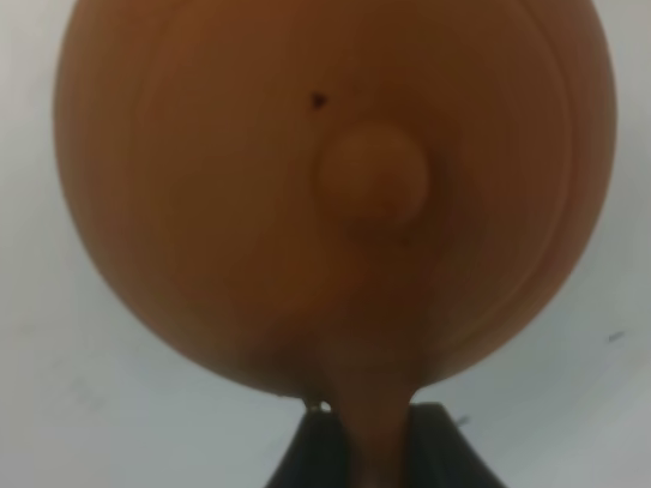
camera-to-point <16, 178> distance (inches):
9.7
point <622, 389> depth estimate (inches):
11.8
measured depth of point <646, 180> (inches):
10.8
depth of point <2, 61> (inches):
9.4
point <52, 282> observed depth (inches):
10.1
camera depth of point <590, 433> (inches):
11.9
